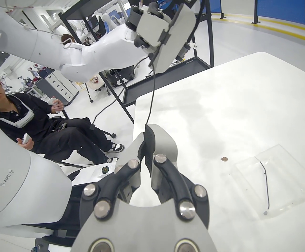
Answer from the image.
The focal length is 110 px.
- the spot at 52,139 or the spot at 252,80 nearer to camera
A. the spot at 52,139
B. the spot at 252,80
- B
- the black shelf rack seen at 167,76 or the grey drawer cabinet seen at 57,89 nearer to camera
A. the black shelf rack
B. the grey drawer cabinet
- A
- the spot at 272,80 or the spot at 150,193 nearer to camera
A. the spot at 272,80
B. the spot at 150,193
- B
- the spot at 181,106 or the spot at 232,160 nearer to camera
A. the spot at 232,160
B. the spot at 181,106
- A
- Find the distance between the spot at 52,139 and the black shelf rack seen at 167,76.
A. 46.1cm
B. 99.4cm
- B
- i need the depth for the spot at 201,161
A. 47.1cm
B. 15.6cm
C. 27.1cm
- C
